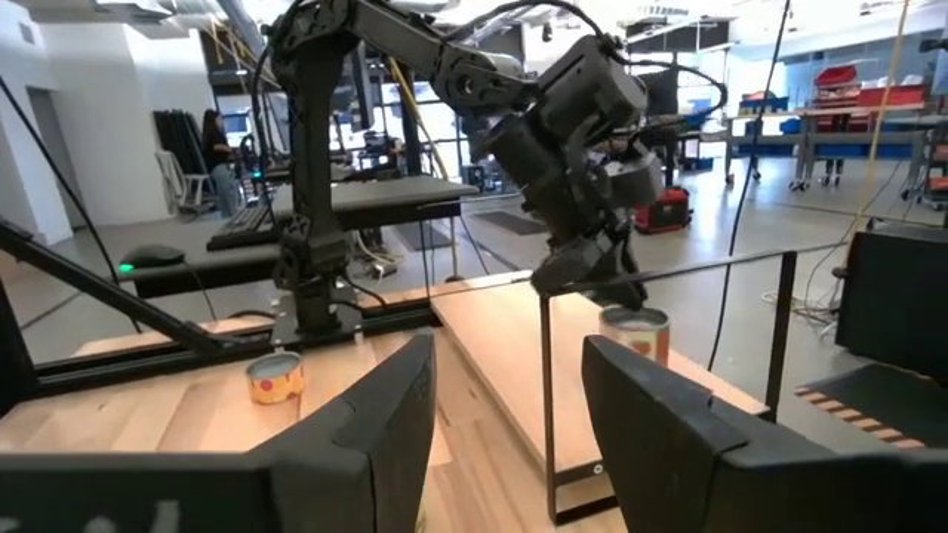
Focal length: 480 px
How far ahead, along the approach direction, is the black frame rail located at (581, 473) from the gripper fingers?
17.4 centimetres.
How much left-right adjustment before the fingers are lined up with the black frame rail located at (581, 473)?
6.8 centimetres to the right.
Please tell me if, in the camera image, the end effector must shift up or down to be aimed at the black frame rail located at (581, 473).
Down.
